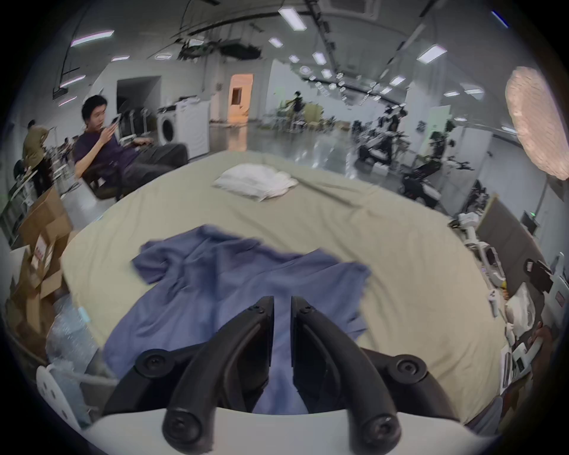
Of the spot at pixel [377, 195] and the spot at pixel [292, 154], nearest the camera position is the spot at pixel [377, 195].
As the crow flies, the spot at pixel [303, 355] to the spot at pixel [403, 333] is 33.9 centimetres.
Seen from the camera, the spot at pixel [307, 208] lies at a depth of 55.5 centimetres.
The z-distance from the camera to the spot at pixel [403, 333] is 25.0 centimetres.
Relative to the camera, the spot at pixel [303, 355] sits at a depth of 7.2 centimetres.
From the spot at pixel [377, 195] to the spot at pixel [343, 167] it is 225.1 centimetres.
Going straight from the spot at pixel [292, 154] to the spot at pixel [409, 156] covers 292.1 centimetres.
